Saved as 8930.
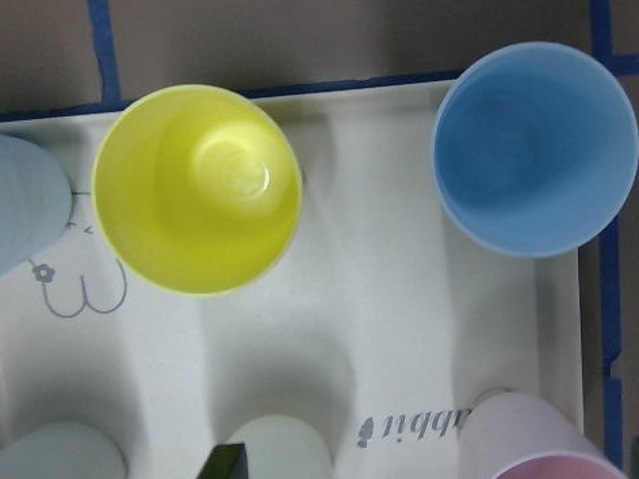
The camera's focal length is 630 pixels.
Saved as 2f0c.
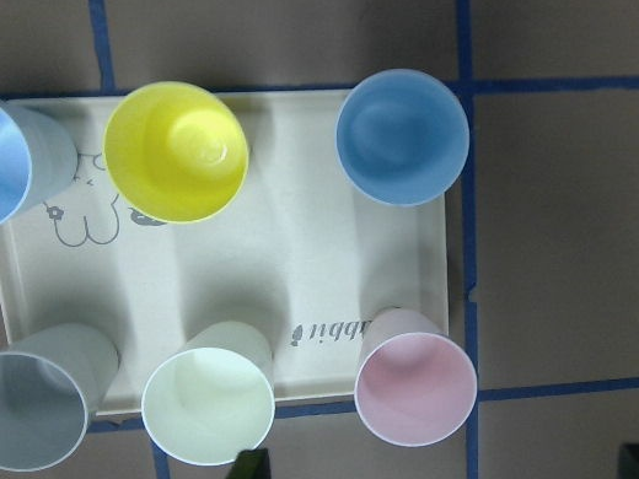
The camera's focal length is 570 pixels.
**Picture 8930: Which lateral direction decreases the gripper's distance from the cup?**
right

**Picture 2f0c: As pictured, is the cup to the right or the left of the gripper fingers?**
left

